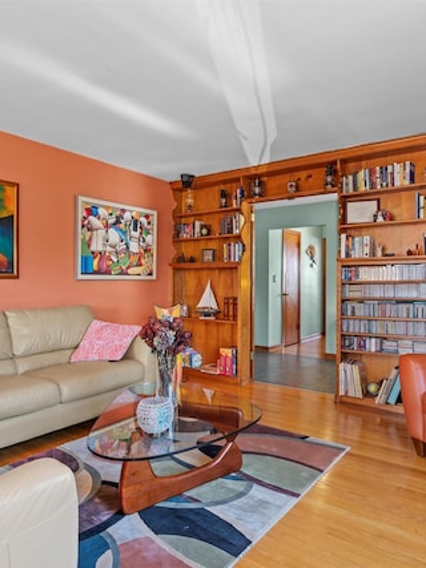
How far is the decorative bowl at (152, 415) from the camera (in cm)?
209.0
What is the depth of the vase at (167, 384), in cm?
227.1
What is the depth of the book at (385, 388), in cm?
347.7
